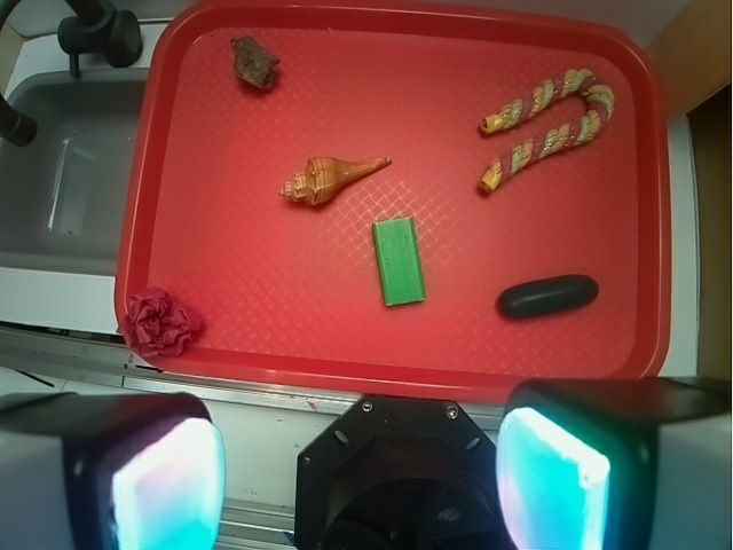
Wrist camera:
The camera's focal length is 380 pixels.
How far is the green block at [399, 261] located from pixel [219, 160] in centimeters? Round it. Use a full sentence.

Going straight from the green block at [399, 261] to pixel [219, 160] covers 16 centimeters.

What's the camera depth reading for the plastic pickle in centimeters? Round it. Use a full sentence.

Measured from the camera, the plastic pickle is 26 centimeters away.

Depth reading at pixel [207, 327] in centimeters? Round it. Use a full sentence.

In camera coordinates, pixel [207, 327] has a depth of 29 centimeters.

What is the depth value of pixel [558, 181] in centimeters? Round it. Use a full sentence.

Seen from the camera, pixel [558, 181] lies at a depth of 29 centimeters.

